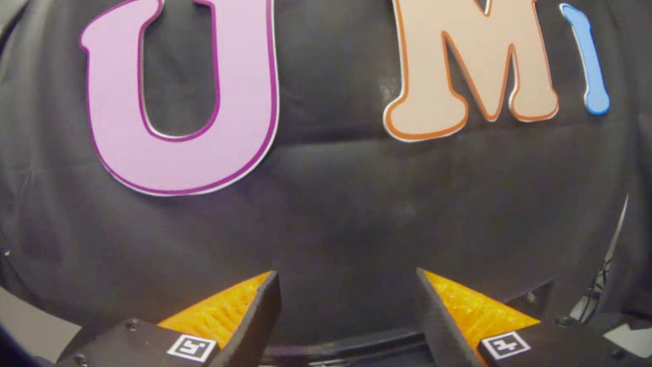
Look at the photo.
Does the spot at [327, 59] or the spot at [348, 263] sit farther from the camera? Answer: The spot at [348, 263] is the more distant one.
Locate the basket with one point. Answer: No basket in view, so I can't say.
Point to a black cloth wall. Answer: [347, 224]
